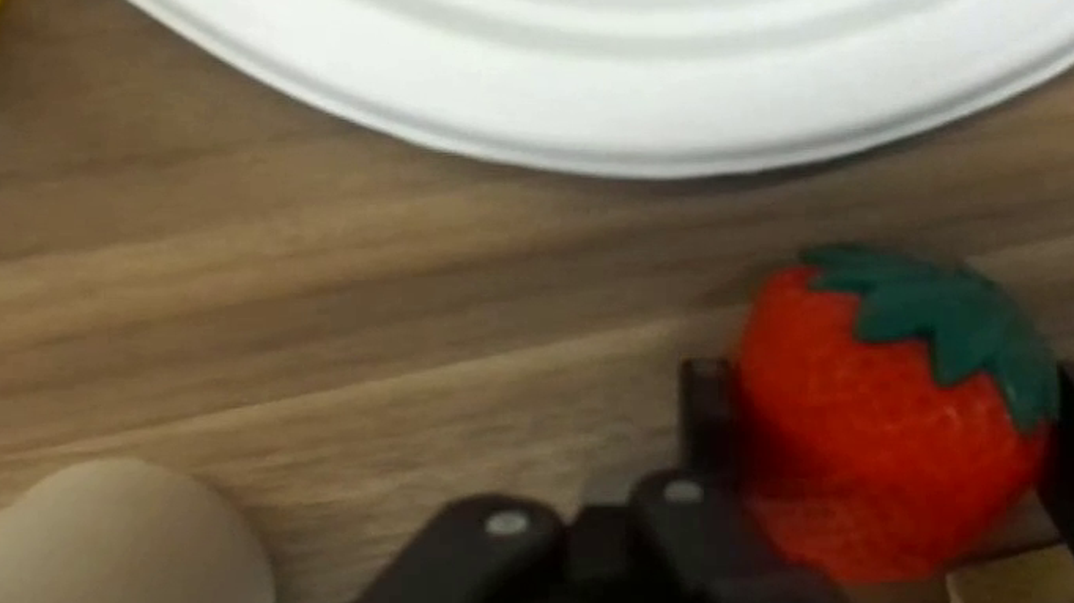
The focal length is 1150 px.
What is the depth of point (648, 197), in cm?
17.7
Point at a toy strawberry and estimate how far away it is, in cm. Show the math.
Location: (888, 435)
Opposite edges: (737, 389), (1045, 455)
Span in pixels = sqrt((1045 - 737)^2 + (455 - 389)^2) = 315 px
Real span ≈ 4.1 cm
Distance = focal length * real span / span in pixels = 1150 * 4.1 / 315 = 15.0 cm
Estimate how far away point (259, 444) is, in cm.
18.5
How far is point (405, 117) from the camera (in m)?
0.151
